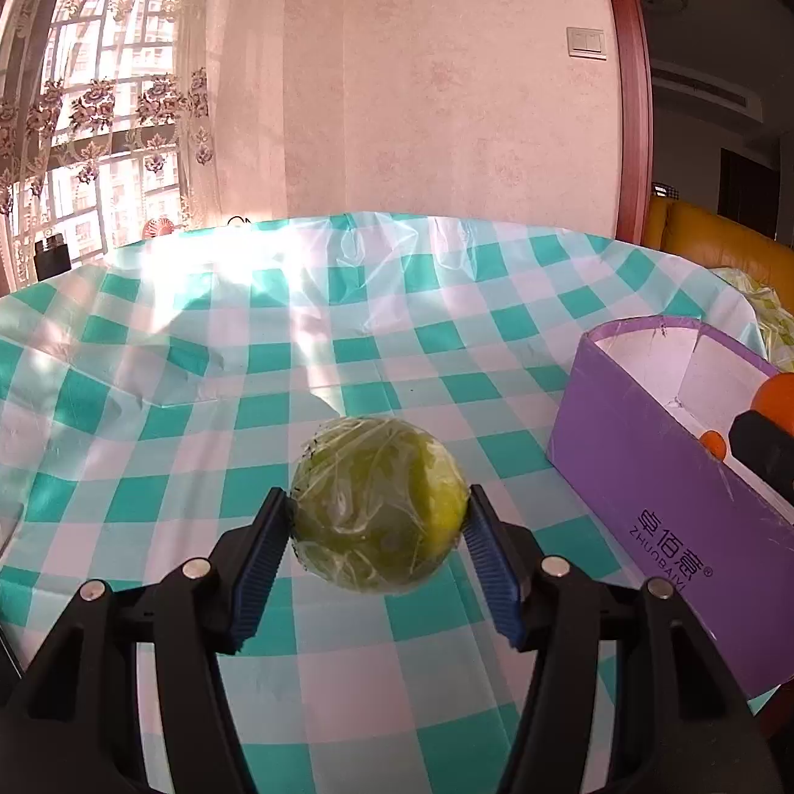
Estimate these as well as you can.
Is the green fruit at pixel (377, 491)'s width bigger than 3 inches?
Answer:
Nope
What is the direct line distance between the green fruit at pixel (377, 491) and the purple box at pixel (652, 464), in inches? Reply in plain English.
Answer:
About 8 inches.
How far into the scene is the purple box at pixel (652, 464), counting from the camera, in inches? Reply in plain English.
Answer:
It's roughly 7 inches from the lens.
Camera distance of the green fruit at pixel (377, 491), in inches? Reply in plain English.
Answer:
The green fruit at pixel (377, 491) sits about 4 inches away.
